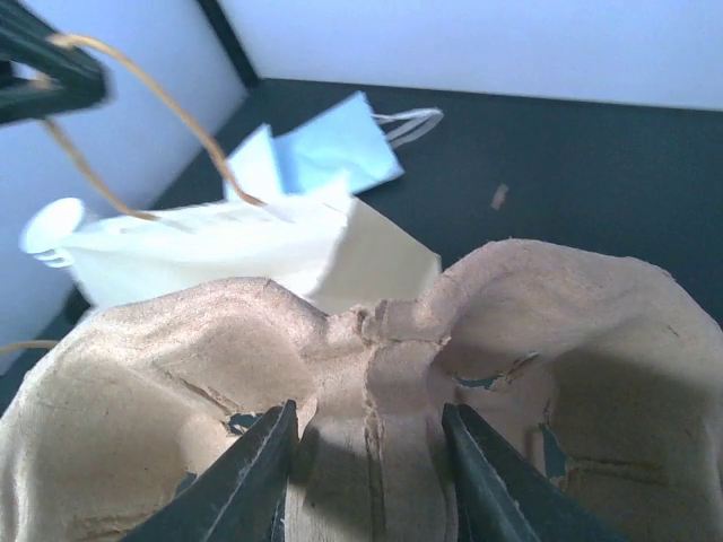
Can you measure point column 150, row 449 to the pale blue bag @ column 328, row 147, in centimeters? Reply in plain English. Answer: About 60.8 centimeters, straight-line.
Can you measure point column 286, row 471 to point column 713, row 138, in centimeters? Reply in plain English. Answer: About 62.8 centimeters, straight-line.
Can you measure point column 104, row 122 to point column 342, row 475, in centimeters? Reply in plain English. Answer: About 83.7 centimeters, straight-line.
